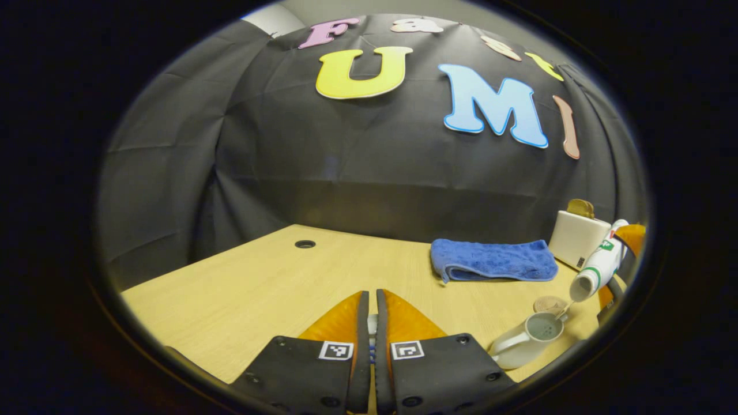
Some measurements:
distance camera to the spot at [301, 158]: 61.1 centimeters.
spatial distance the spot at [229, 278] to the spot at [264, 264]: 10.4 centimeters.
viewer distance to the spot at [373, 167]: 58.2 centimeters.
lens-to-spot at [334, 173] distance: 61.1 centimeters.
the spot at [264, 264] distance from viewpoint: 36.0 centimeters.
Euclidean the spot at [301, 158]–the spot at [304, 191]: 13.8 centimeters.
